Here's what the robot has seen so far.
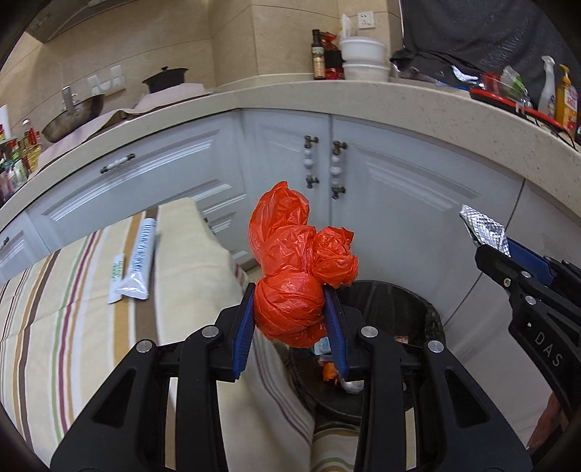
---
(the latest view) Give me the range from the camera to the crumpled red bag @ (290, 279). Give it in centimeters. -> It's roughly 10.1 centimeters from the lens.
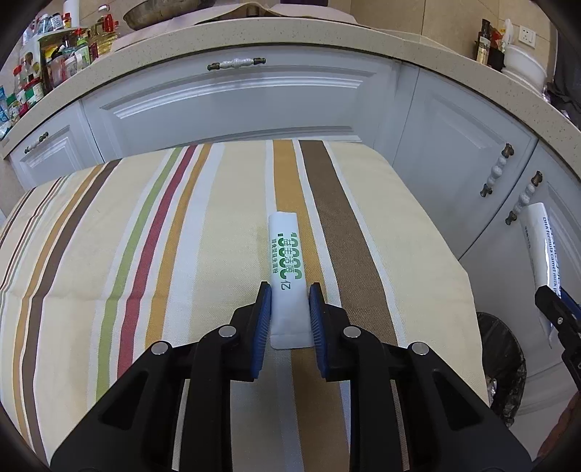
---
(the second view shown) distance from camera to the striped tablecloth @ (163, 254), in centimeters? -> Roughly 14.4 centimeters from the viewpoint.
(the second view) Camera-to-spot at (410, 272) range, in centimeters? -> 14.0 centimeters or so.
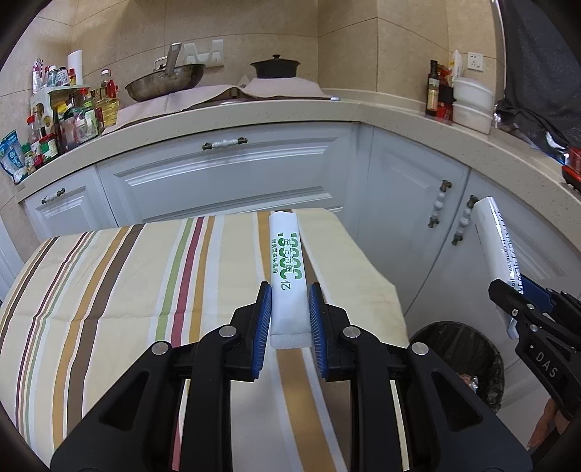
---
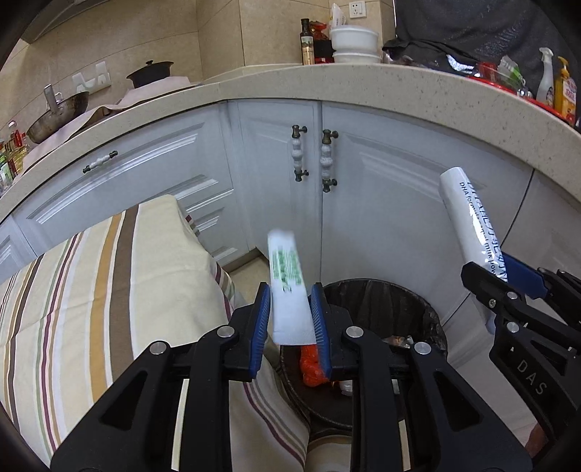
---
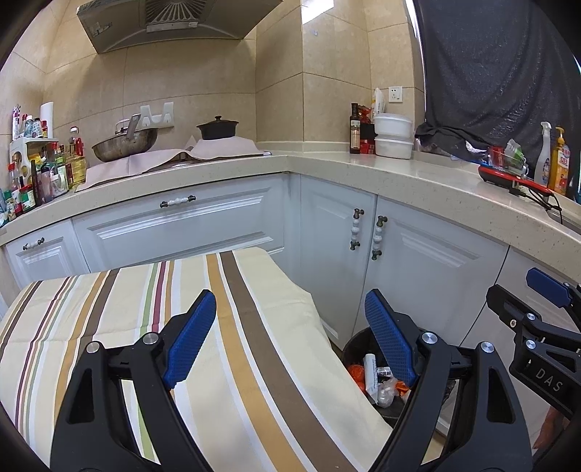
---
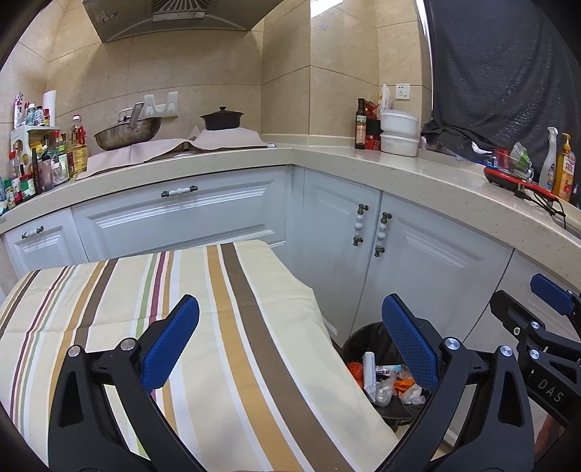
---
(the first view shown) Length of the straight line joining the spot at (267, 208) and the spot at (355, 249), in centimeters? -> Estimated: 38.5 centimeters.
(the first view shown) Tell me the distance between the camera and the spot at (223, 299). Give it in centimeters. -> The depth is 21.0 centimeters.
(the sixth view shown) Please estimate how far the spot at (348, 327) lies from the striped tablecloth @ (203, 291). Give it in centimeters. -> It's about 57.8 centimeters.
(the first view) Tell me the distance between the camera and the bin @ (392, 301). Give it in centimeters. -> The depth is 39.9 centimeters.
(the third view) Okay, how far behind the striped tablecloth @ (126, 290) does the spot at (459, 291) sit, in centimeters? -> 16.4 centimeters more distance.
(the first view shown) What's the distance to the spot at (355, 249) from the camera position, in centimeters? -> 48.2 centimeters from the camera.
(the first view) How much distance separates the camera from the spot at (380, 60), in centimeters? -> Estimated at 57.2 centimeters.
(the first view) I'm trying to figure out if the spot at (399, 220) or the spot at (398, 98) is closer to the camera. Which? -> The spot at (398, 98) sits closer.
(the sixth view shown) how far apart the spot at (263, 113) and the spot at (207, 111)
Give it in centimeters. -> Best guess: 32.4 centimeters.
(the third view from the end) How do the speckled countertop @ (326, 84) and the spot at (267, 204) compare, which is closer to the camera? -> The speckled countertop @ (326, 84) is closest.
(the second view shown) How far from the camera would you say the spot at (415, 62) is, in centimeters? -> 34.4 centimeters, roughly.
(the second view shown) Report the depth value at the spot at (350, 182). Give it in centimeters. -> I'd estimate 20.5 centimeters.
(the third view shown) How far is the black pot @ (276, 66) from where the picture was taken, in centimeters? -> Roughly 65.3 centimeters from the viewpoint.
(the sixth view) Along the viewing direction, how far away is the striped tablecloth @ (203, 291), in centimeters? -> Looks like 33.9 centimeters.
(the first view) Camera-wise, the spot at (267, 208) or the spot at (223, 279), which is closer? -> Closer: the spot at (267, 208)
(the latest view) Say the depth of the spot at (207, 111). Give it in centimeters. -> 102.6 centimeters, roughly.
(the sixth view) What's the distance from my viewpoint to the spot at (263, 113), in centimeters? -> Roughly 115.1 centimeters.
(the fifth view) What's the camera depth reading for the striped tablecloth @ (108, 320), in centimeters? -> About 26.4 centimeters from the camera.
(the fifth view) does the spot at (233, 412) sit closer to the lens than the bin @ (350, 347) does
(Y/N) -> Y
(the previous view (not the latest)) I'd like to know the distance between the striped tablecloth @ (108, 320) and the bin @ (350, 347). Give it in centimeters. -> I get 49.8 centimeters.
